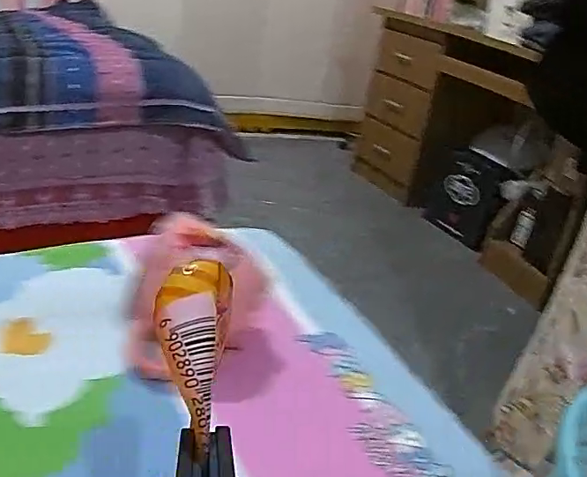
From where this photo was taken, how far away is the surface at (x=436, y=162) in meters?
Depth: 2.09 m.
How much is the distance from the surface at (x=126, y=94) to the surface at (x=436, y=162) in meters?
The distance is about 1.41 m.
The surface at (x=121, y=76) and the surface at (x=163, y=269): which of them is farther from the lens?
The surface at (x=121, y=76), by depth.
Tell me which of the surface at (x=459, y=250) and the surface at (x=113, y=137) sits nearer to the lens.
The surface at (x=113, y=137) is closer to the camera.
